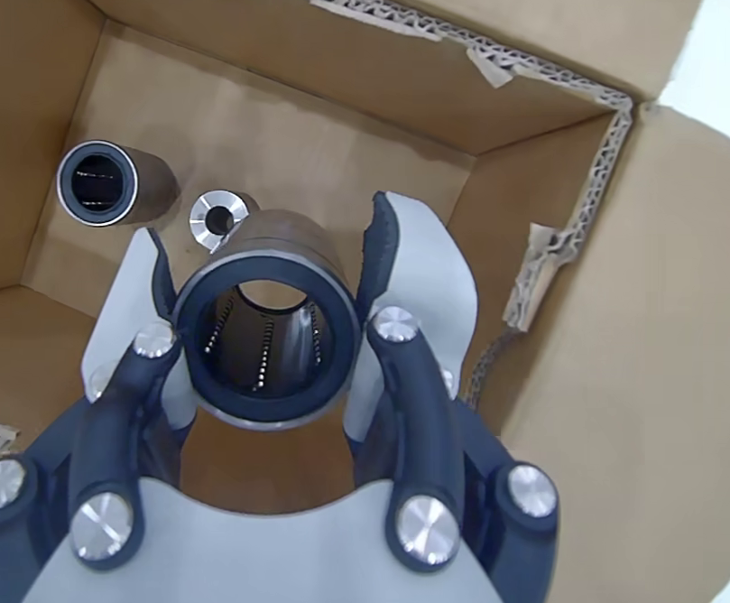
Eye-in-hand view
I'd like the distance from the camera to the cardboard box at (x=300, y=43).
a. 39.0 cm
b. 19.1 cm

b.

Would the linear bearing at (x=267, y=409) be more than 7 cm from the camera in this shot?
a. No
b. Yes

b.

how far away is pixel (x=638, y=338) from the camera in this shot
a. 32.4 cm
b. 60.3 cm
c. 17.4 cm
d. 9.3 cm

c.

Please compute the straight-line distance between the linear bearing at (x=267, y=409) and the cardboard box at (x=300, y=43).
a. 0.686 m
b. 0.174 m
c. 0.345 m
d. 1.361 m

b.

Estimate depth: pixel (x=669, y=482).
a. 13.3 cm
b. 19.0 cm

b.

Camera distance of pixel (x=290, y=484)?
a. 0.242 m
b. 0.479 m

a.

